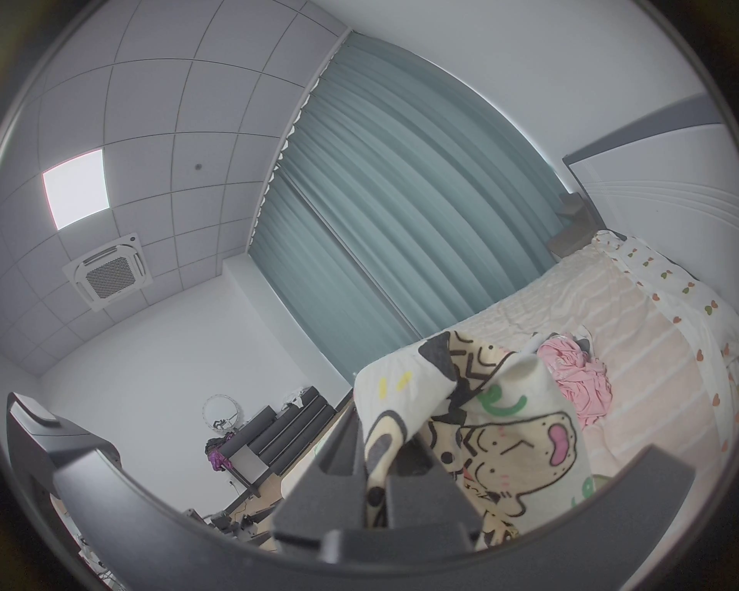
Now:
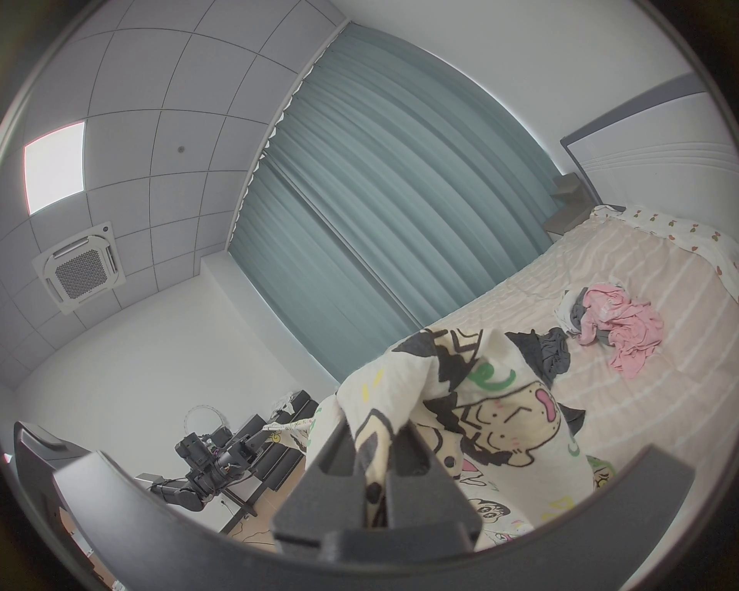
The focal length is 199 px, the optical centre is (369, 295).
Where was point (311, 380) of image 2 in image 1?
[321, 377]
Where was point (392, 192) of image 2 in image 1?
[394, 208]
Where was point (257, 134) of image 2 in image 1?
[270, 147]
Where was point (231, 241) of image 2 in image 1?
[251, 244]
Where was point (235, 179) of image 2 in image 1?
[252, 189]
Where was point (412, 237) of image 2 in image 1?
[413, 252]
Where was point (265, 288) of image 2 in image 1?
[281, 289]
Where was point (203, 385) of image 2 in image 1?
[222, 376]
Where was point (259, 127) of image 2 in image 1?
[272, 140]
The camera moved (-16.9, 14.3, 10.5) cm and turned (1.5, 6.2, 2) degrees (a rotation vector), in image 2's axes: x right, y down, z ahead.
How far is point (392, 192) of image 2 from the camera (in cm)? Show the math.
Same point in image 1: (394, 208)
Lens distortion: too large to triangulate
Estimated depth ≈ 148.5 cm
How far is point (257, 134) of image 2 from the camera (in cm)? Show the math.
Same point in image 1: (270, 147)
Lens distortion: too large to triangulate
Estimated depth ≈ 158.3 cm
